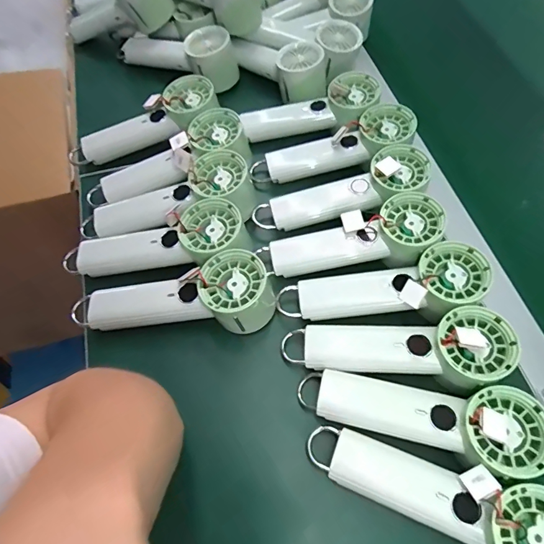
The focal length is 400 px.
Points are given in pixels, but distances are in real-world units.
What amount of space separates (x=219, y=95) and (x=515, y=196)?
2.205ft

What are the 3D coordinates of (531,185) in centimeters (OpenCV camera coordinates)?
(54.8, -18.2, 83.0)

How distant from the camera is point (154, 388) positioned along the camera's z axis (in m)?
0.29

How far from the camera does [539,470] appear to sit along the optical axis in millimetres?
294

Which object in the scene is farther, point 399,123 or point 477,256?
point 399,123

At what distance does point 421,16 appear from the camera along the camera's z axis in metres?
0.69

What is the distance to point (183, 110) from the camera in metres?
0.49

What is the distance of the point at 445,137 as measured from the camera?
2.731ft

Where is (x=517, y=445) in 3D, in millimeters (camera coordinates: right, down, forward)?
(187, 132, 310)

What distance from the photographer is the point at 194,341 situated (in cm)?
40.2

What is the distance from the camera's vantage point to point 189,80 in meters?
0.49

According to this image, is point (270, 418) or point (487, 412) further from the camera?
point (270, 418)

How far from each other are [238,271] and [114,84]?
1.481 ft

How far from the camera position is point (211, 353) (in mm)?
404

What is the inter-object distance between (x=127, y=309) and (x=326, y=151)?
28.7 centimetres

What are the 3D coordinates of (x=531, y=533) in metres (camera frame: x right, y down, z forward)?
(0.181, 0.182, 0.286)

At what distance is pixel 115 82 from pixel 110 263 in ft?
1.23

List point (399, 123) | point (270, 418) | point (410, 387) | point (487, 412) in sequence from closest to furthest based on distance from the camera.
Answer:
point (487, 412)
point (410, 387)
point (270, 418)
point (399, 123)

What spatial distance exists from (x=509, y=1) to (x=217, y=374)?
3.207 feet

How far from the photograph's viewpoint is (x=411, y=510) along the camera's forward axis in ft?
1.02

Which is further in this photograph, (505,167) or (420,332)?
(505,167)

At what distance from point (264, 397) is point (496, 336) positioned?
0.22 metres

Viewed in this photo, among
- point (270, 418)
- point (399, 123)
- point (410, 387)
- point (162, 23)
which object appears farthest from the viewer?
point (162, 23)
